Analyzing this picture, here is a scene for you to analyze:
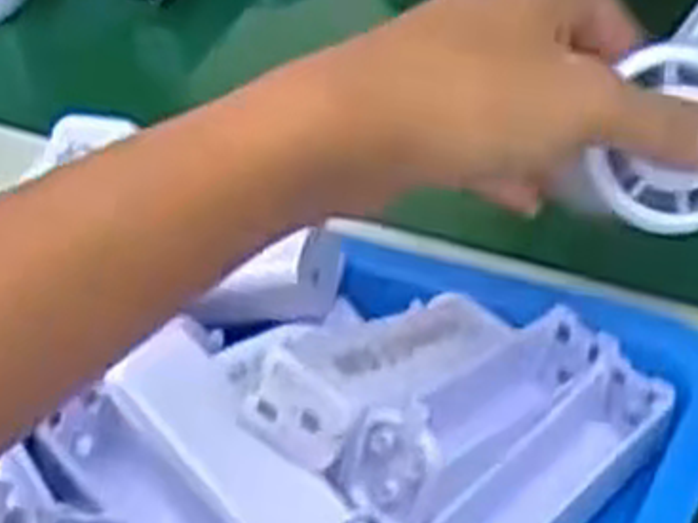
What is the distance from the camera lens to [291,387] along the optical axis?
431 millimetres

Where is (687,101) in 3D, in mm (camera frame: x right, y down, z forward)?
(101, -48, 453)

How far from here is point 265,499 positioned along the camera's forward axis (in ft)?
1.404

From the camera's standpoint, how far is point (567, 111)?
42.3 centimetres

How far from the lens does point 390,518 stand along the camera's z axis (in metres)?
0.429

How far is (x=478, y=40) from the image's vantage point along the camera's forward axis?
0.402 metres

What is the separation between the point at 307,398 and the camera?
427mm

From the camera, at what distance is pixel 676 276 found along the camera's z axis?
110.3cm

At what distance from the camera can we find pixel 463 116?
39.9 cm

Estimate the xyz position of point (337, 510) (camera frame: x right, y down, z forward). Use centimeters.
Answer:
(-0.3, 6.9, 42.5)

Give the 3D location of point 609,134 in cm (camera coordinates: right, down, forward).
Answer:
(7.6, -3.7, 44.3)

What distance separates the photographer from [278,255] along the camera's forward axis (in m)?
0.494
